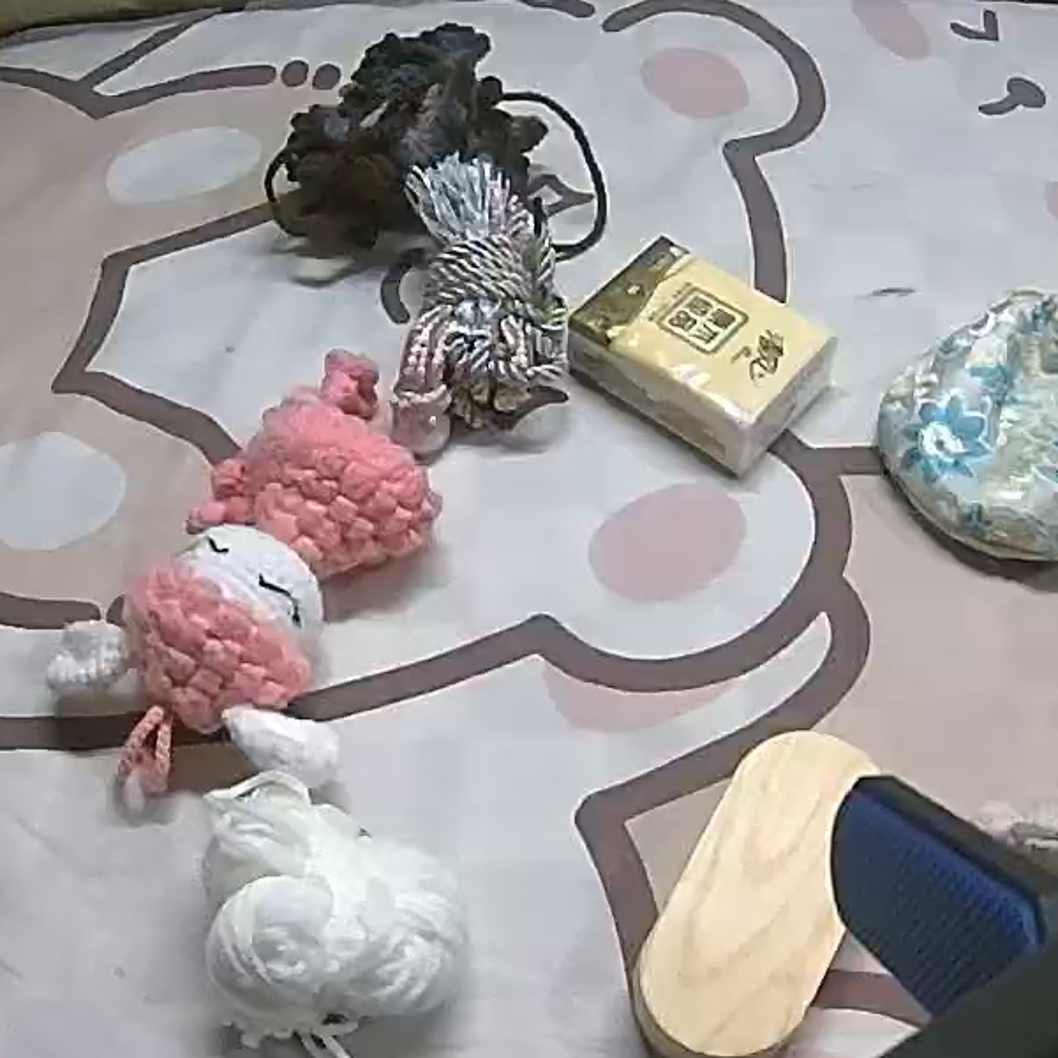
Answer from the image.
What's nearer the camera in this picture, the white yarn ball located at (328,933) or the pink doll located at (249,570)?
The white yarn ball.
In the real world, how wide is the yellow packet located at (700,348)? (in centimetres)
Approximately 7.7 centimetres.
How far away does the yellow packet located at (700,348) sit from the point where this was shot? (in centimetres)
Approximately 40.3 centimetres.
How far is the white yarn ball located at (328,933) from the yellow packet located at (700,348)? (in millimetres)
Approximately 215 millimetres.
